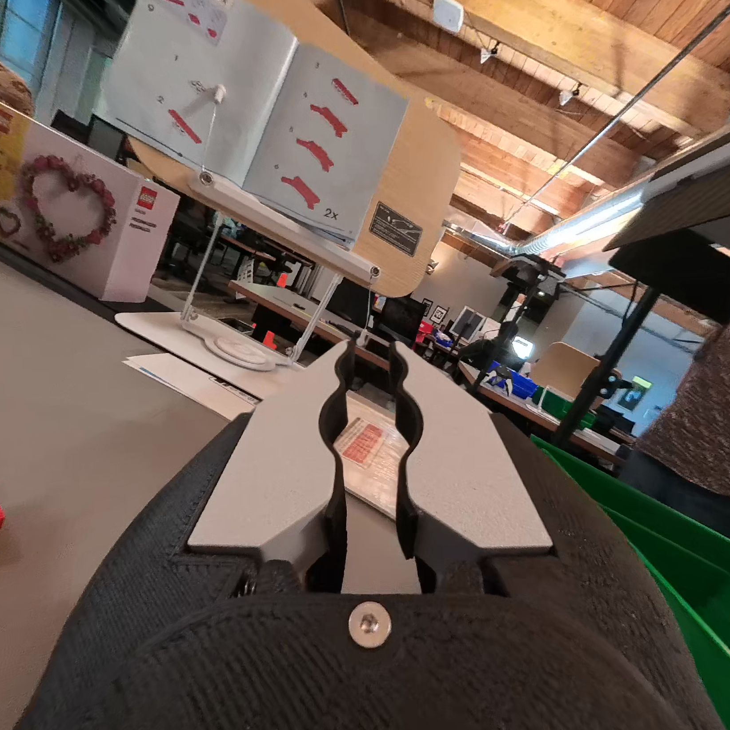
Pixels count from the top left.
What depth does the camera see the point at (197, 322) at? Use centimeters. 47.9 cm.
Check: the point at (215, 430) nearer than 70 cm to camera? Yes.
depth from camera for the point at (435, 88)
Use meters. 4.021 m.
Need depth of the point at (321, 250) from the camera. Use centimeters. 39.3 cm.
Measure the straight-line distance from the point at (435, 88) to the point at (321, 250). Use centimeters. 471.2 cm.
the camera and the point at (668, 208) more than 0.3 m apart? Yes.
